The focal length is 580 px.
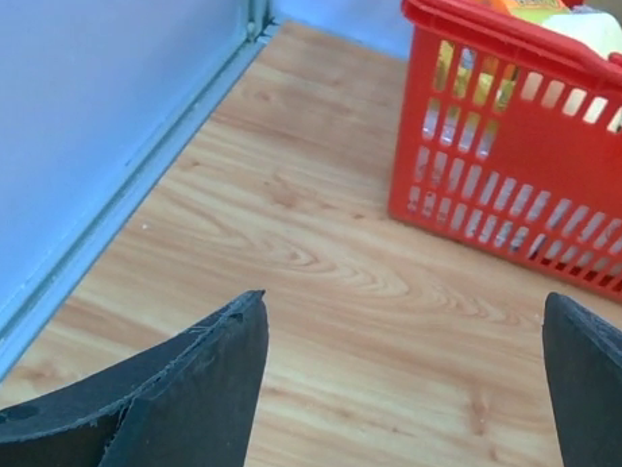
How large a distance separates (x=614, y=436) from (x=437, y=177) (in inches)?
15.77

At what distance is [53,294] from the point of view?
1.566 feet

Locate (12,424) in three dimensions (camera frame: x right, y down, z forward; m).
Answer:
(-0.034, 0.022, 0.074)

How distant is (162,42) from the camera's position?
22.94 inches

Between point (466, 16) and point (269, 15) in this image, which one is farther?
point (269, 15)

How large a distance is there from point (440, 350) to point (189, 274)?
0.692 feet

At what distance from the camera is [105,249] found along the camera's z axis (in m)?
0.497

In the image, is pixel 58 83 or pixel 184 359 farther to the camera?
pixel 58 83

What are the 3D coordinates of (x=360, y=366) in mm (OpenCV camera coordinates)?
(40, 103, 452)

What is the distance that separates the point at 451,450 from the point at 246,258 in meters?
0.226

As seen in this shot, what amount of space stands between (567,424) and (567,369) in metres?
0.012

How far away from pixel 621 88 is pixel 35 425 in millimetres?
361

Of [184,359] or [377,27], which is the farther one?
[377,27]

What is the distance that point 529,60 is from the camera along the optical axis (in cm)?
34.7

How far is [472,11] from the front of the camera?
0.340 m

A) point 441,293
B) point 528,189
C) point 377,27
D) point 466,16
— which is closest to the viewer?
point 466,16

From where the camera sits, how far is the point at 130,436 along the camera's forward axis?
7.9cm

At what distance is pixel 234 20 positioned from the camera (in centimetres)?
72.3

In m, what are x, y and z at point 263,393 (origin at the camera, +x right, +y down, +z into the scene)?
(-0.032, 0.116, 0.432)

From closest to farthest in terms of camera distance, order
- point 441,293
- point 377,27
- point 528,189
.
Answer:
point 528,189
point 441,293
point 377,27

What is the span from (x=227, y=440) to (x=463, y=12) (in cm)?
30.3

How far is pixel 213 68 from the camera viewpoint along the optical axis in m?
0.681

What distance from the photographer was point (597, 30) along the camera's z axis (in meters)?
0.386
